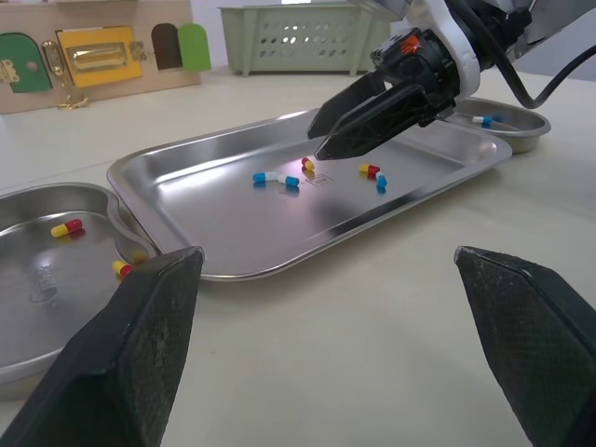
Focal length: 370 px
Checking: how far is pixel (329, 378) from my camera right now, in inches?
5.9 in

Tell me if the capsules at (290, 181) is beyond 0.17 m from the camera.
Yes

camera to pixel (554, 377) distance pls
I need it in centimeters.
6.5 cm

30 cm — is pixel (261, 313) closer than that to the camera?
Yes

